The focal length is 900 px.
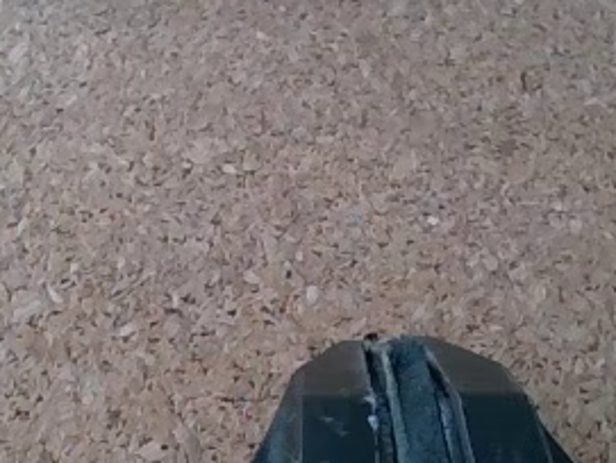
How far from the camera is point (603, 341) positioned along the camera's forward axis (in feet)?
0.363

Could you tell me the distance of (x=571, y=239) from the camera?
0.121m

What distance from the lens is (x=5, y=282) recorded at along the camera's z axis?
0.394 feet

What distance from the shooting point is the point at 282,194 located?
0.128m

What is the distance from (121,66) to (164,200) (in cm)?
2.9

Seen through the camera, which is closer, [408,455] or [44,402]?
[408,455]

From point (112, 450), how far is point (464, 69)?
3.11 inches

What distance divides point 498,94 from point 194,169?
0.047 m

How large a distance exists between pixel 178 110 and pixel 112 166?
0.014 metres

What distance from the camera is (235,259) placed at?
12.1 cm

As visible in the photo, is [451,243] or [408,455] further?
[451,243]

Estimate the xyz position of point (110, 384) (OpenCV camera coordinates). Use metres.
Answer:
(-0.024, 0.019, 0.110)

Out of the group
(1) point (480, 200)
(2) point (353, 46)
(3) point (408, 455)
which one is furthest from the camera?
(2) point (353, 46)

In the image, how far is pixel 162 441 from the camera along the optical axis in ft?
0.343

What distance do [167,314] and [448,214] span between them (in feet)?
0.133

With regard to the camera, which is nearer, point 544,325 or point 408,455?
point 408,455

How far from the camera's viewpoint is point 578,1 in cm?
15.1

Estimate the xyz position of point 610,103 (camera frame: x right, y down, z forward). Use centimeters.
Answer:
(4.5, -1.9, 13.6)

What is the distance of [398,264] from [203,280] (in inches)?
1.02

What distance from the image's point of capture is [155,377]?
11.0 cm

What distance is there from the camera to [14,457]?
4.09 inches

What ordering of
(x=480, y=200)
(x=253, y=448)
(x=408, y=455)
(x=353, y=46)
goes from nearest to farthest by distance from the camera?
(x=408, y=455), (x=253, y=448), (x=480, y=200), (x=353, y=46)

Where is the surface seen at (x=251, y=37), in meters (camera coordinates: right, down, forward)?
(-0.009, -0.031, 0.148)
